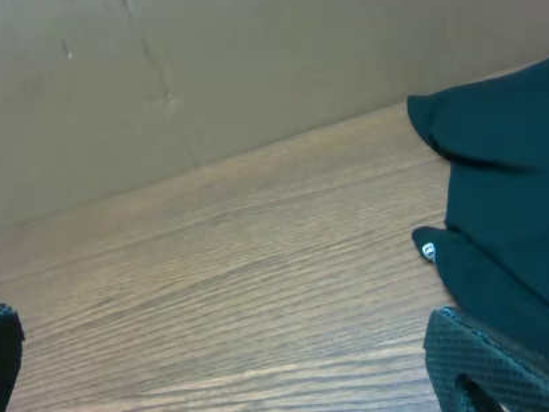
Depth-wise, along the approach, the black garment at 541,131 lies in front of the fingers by 0.31 metres.
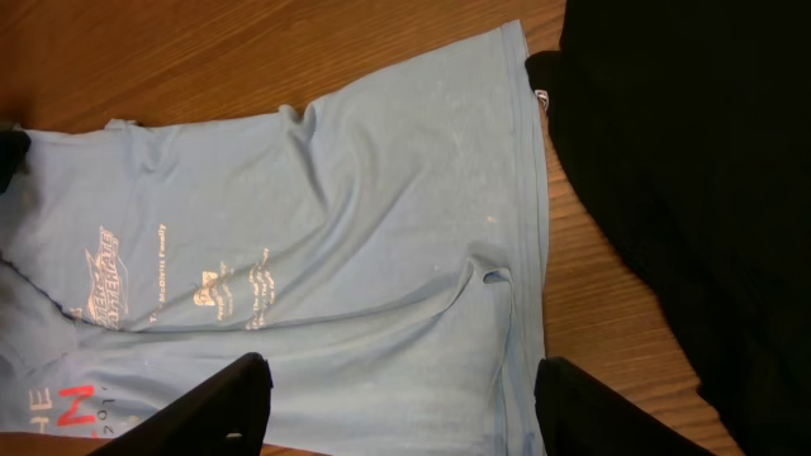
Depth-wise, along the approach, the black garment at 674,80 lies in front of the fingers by 0.23 metres.
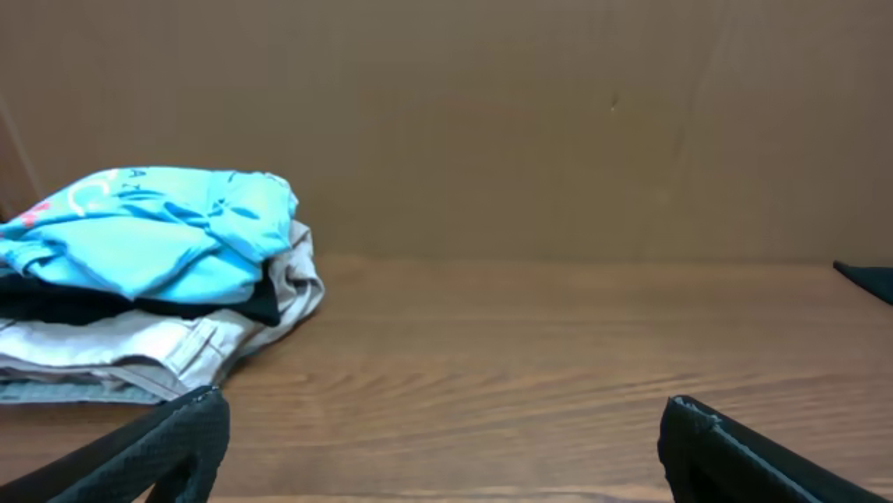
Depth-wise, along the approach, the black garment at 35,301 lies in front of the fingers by 0.21 metres.
